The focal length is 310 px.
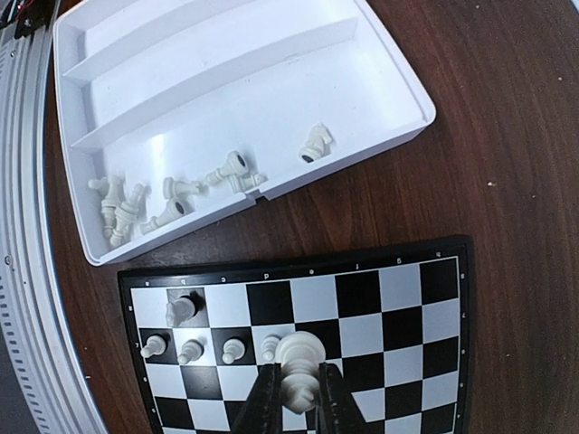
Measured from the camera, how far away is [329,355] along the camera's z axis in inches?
8.15

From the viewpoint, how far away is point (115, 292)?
0.232 metres

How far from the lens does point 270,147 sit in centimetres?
23.1

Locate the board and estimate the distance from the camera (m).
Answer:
(379,299), 0.208 m

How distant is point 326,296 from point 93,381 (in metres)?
0.246

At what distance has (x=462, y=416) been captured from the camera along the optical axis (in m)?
0.199

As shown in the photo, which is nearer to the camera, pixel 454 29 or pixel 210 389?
pixel 210 389

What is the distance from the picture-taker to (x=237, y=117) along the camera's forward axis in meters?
0.233

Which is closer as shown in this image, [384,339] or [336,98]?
[384,339]

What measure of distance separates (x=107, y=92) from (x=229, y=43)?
0.414ft

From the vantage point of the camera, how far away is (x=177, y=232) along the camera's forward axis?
0.687 feet

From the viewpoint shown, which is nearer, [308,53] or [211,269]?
[211,269]

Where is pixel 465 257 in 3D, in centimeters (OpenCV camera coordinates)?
(13.1, 3.2, 20.8)

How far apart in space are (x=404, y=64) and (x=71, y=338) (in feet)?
1.243

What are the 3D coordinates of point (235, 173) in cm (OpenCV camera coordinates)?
(-4.2, -3.0, 21.8)

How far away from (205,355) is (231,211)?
0.368 feet

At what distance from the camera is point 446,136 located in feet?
0.756

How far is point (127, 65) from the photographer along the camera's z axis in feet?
0.791
